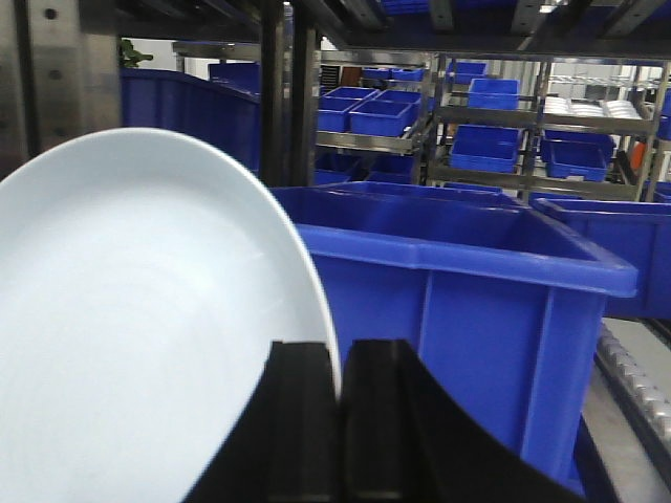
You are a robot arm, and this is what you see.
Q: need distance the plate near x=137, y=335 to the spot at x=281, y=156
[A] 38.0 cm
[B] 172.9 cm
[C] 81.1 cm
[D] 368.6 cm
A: C
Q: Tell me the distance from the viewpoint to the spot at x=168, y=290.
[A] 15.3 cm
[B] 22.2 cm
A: A
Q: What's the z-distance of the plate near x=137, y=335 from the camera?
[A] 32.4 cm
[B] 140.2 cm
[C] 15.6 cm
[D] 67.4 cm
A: C
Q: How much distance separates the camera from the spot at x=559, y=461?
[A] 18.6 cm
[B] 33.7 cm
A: B
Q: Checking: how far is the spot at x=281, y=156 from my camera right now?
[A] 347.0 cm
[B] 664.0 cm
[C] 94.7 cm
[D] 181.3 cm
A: C
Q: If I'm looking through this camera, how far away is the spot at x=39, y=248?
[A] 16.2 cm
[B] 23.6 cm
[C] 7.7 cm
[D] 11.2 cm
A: A
